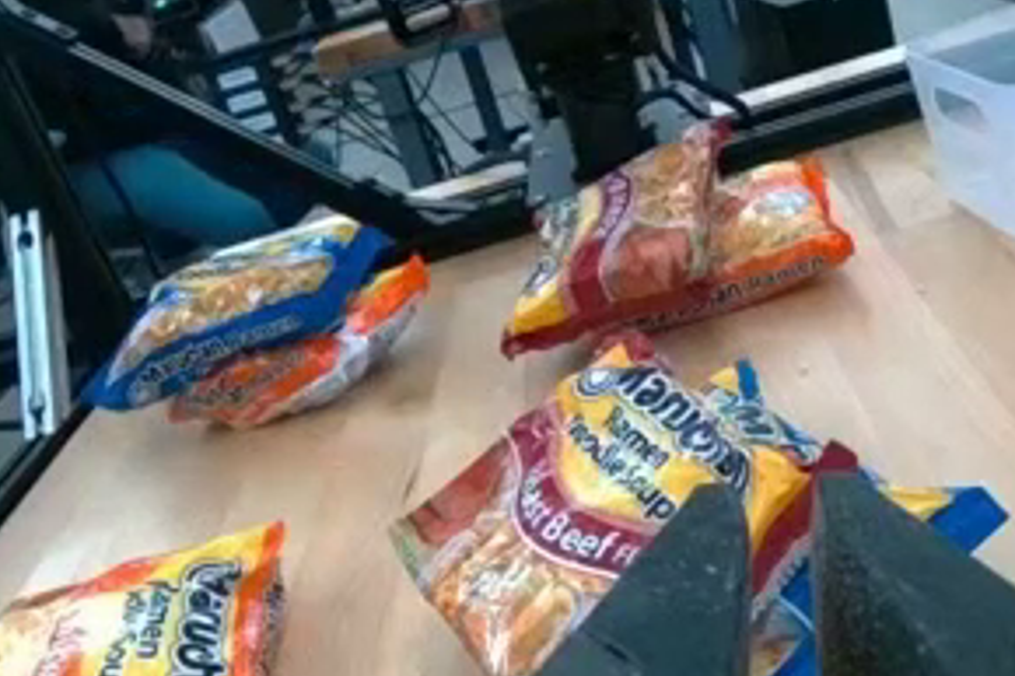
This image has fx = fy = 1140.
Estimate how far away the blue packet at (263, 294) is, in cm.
58.9
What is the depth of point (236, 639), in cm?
36.7
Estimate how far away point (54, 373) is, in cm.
67.7
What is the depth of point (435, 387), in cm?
57.1
